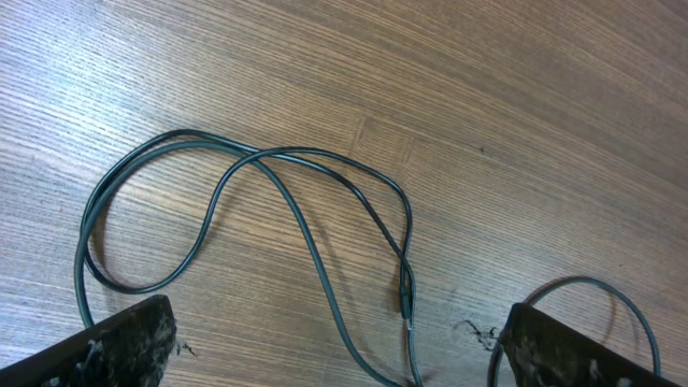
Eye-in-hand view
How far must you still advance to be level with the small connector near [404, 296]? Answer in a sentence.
The along-axis distance from the fingertips to the small connector near [404, 296] works out to 112 mm.

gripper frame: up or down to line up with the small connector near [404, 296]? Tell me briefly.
It's down.

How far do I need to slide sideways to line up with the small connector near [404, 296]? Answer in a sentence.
The side offset from the fingertips to the small connector near [404, 296] works out to 41 mm right.

